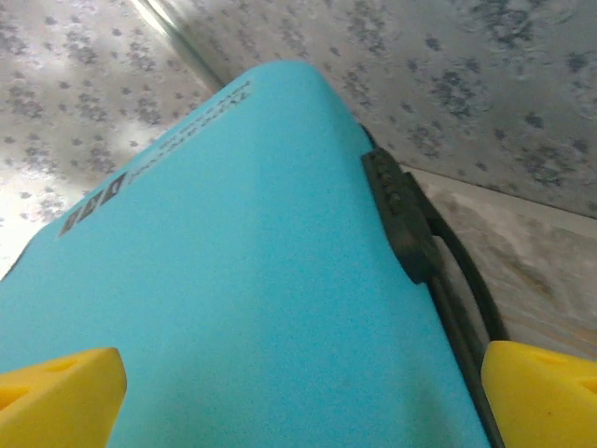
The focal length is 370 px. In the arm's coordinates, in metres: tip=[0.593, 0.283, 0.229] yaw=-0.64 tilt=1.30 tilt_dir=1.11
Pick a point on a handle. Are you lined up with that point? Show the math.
Handle: at (401, 220)
Where the gripper would land if lowered straight down: (334, 383)
Error right in the image ≈ 0.028 m
Error up in the image ≈ 0.063 m
Image right, in the arm's axes = (cos(yaw), sin(yaw)) = (cos(-0.64), sin(-0.64)) = (0.802, -0.597)
Image up, in the arm's axes = (-sin(yaw), cos(yaw)) = (0.597, 0.802)
Move = error right × image right + error up × image up = 0.028 × (0.802, -0.597) + 0.063 × (0.597, 0.802) = (0.060, 0.034) m
New position = tip + move = (0.593, 0.283) + (0.060, 0.034) = (0.653, 0.317) m
Length of the move = √(0.060² + 0.034²) = 0.069 m
Lined up (within 0.02 m)? 0.069 ≥ 0.02, so no
